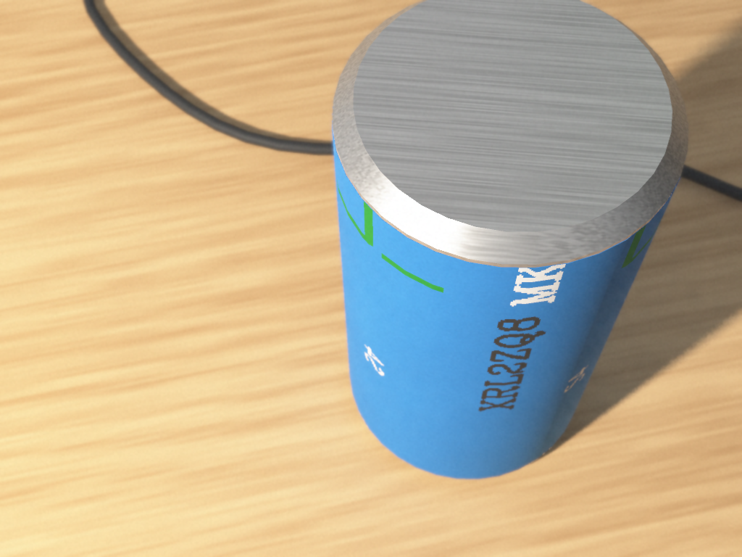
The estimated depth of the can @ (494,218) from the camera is 16.4 centimeters.
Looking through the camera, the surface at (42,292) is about 29.8 centimeters away.
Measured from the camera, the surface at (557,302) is 17.7 centimeters away.
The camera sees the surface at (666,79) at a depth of 17.9 centimeters.
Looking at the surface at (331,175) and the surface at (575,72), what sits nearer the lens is the surface at (575,72).
